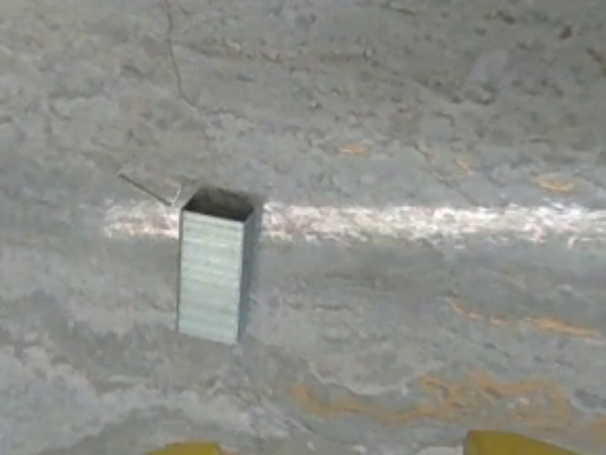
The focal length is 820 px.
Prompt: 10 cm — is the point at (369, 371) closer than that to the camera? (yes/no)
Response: No

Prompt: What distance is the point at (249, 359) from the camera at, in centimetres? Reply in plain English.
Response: The point at (249, 359) appears at a camera distance of 17.0 cm.

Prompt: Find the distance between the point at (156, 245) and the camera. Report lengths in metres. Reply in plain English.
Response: The distance from the camera to the point at (156, 245) is 0.164 m.

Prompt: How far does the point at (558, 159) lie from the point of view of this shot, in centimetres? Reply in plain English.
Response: The point at (558, 159) has a depth from the camera of 13.5 cm.

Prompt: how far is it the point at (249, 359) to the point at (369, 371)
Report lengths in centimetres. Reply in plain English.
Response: distance from the point at (249, 359) to the point at (369, 371) is roughly 2.5 cm

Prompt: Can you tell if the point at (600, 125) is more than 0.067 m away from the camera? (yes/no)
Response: Yes

